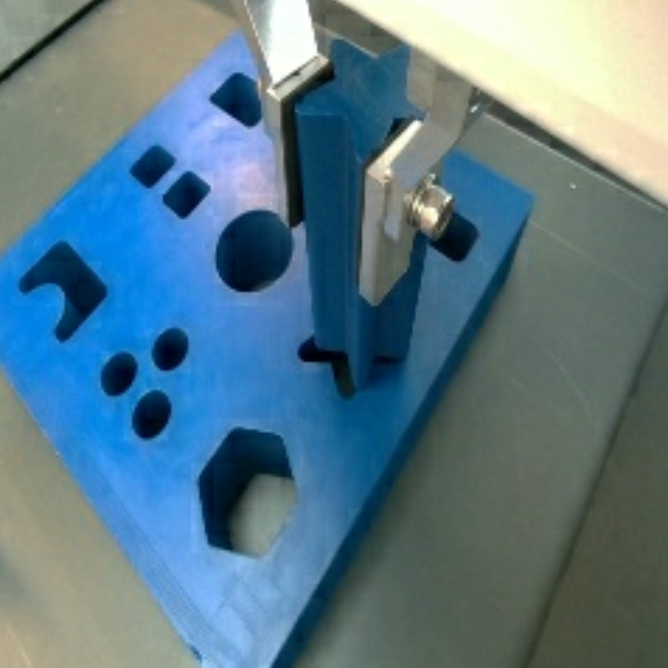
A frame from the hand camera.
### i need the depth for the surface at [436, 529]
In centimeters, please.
About 22.2 centimeters

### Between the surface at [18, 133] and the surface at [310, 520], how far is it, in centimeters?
About 37.3 centimeters

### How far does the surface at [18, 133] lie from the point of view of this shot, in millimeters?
About 364 millimeters

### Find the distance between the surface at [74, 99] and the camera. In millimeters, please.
About 377 millimeters

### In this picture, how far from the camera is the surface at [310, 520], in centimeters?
About 17.8 centimeters

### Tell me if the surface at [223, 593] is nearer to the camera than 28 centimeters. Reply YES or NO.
YES

